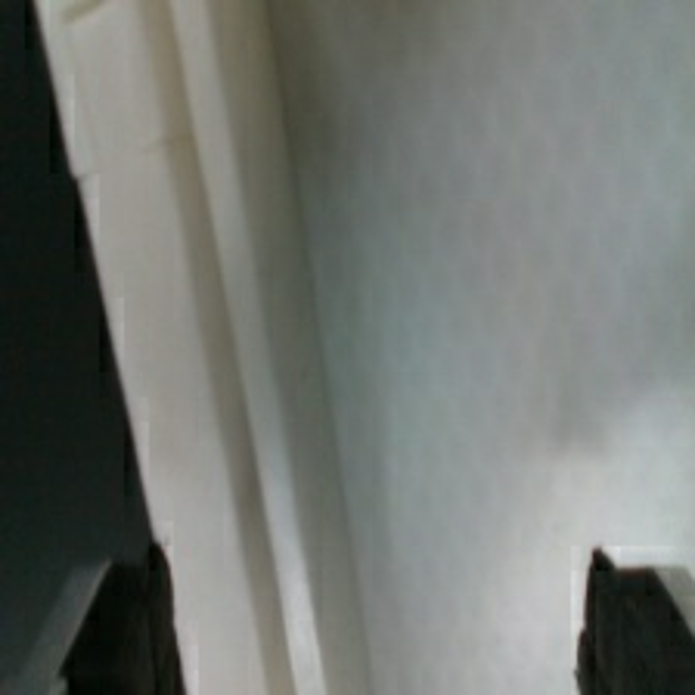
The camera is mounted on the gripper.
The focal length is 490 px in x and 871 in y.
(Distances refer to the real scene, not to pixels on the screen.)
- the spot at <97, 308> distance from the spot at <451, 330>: 9.3 centimeters.
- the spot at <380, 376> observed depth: 11.2 centimeters.
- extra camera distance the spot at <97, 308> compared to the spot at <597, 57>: 4.1 centimeters.
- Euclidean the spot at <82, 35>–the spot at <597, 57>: 9.2 centimeters.
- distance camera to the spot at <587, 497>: 10.4 centimeters.
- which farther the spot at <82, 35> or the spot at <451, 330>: The spot at <451, 330>.
